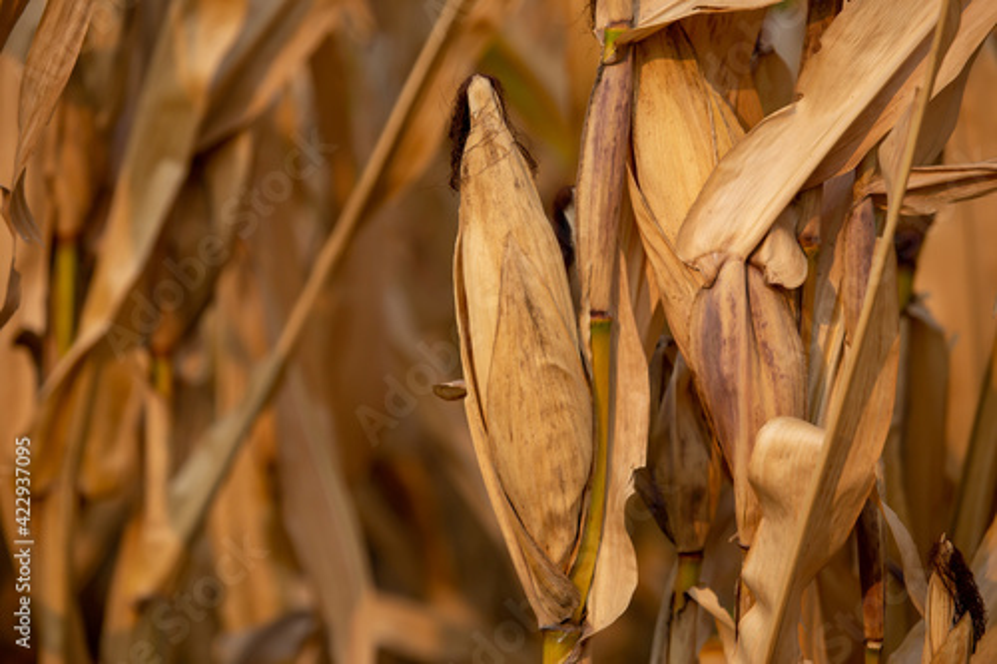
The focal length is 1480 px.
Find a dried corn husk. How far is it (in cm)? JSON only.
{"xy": [519, 359], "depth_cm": 65.1}
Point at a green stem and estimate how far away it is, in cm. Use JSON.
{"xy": [597, 489], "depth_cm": 66.6}
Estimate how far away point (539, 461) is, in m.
0.648
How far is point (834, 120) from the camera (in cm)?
66.0
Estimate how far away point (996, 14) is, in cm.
65.5
